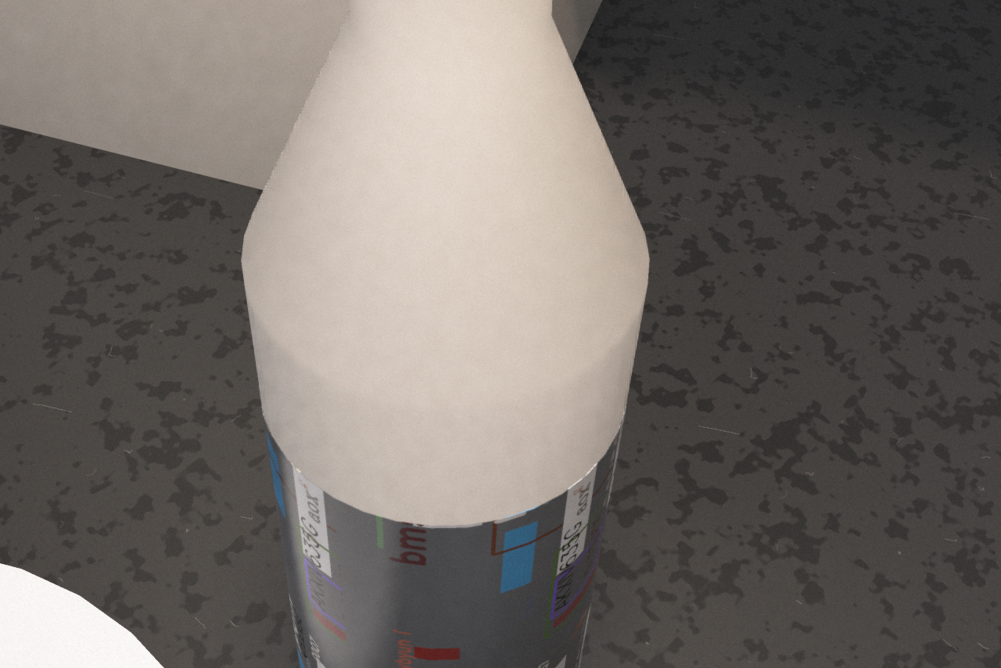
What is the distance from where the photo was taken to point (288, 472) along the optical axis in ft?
0.863

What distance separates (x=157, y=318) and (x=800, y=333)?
0.236 meters

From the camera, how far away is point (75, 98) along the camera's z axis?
0.527 meters

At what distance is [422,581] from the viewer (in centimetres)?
26.6

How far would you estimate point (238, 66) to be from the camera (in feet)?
1.604

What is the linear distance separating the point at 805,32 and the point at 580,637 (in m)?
0.384

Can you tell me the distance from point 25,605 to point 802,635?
0.761 feet

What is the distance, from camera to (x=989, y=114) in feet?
1.918

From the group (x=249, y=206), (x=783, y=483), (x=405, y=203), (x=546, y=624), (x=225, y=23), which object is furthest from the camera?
(x=249, y=206)

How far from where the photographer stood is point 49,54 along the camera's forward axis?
1.687 ft

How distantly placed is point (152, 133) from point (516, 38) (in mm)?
359

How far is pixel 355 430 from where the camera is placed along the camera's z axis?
0.234m

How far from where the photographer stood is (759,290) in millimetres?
506

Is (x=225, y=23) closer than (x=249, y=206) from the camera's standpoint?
Yes

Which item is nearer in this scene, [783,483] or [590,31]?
[783,483]

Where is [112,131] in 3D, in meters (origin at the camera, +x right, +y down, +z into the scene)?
(-0.156, -0.081, 0.534)

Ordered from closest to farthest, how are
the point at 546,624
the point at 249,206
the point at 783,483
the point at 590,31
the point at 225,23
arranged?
the point at 546,624, the point at 783,483, the point at 225,23, the point at 249,206, the point at 590,31

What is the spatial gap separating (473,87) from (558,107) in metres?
0.017

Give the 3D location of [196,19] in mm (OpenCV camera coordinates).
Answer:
(-109, -113, 479)

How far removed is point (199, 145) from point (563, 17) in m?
0.152

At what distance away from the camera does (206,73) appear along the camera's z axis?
496 millimetres

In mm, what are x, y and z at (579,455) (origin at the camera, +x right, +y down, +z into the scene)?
(15, 23, 252)

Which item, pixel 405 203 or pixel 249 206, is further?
pixel 249 206
